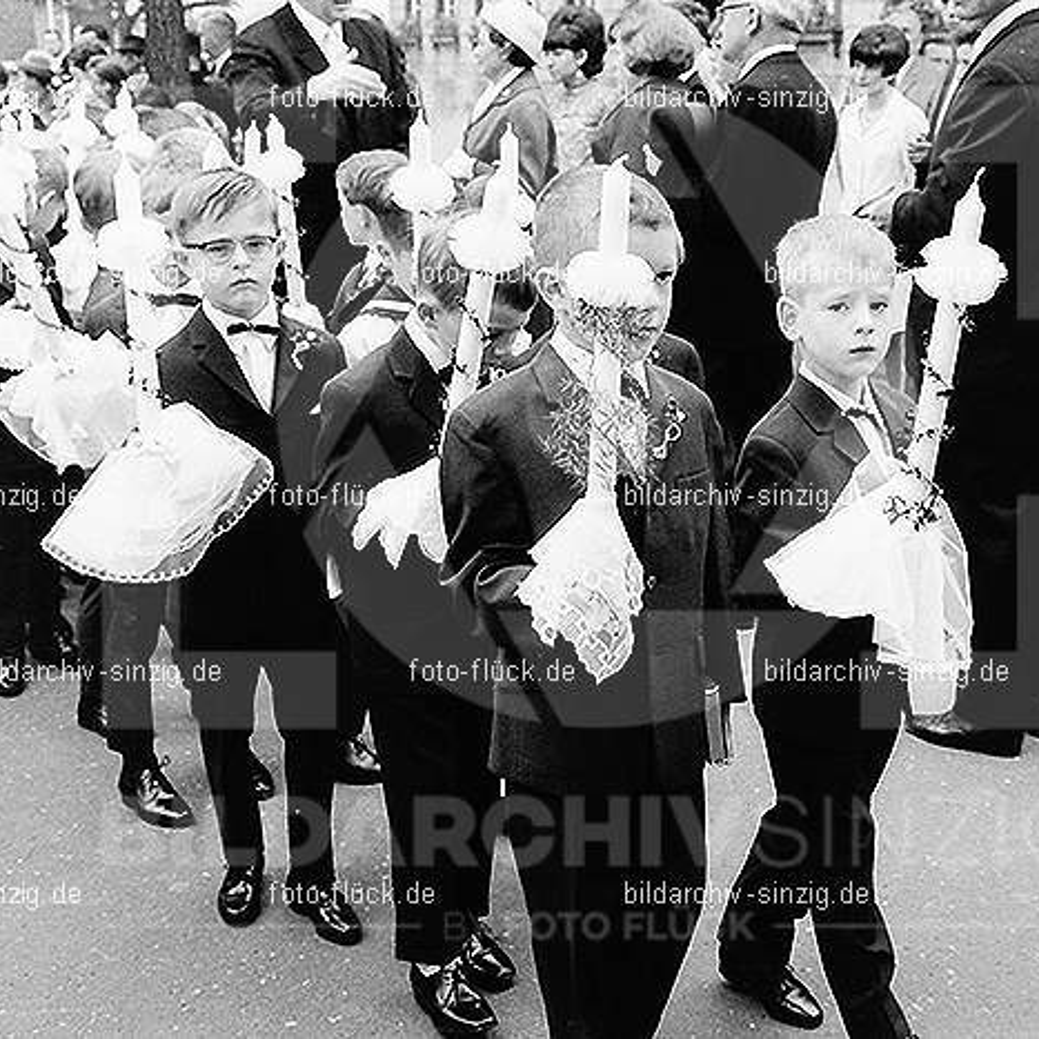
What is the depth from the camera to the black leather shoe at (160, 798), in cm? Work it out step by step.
Edges: (127, 762), (171, 829)
True span parallel to the image plane ≈ 22.1 cm
Apparent span = sqrt((171 - 127)^2 + (829 - 762)^2) = 80 px
Focal length ≈ 1560 px
Depth = focal length * true span / apparent span = 1560 * 22.1 / 80 = 430.9 cm
